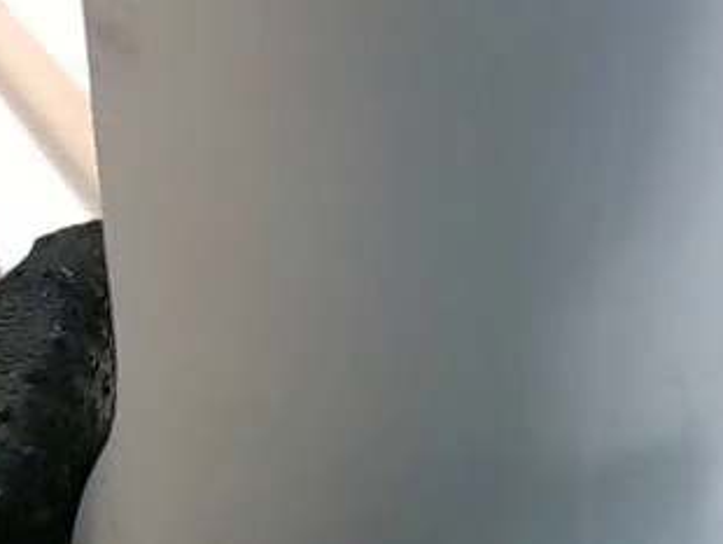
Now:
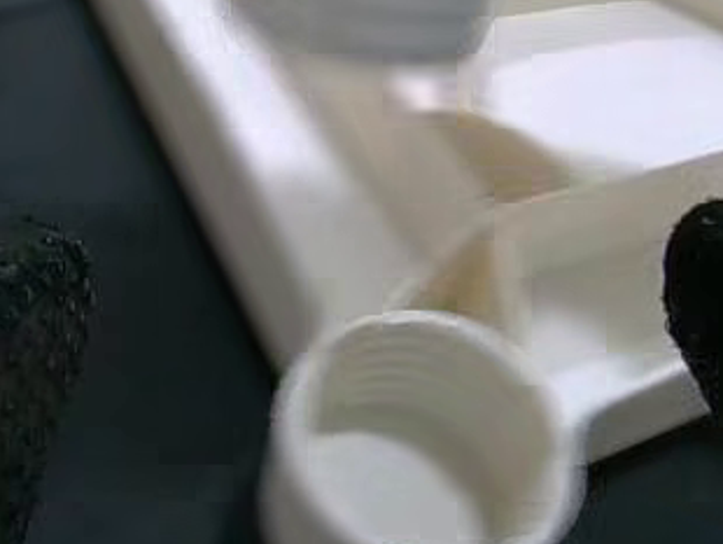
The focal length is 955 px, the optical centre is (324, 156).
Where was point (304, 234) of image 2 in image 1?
hidden
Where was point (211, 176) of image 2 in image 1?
hidden
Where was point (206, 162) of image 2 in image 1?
hidden
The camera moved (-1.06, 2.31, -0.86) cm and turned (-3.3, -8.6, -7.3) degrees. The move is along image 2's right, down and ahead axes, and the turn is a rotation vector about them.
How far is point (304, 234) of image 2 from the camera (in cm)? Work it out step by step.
Match in image 1: hidden, so can't triangulate
Depth by eye ≈ 22.2 cm
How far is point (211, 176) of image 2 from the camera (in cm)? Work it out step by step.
Match in image 1: hidden, so can't triangulate
Depth by eye ≈ 25.0 cm
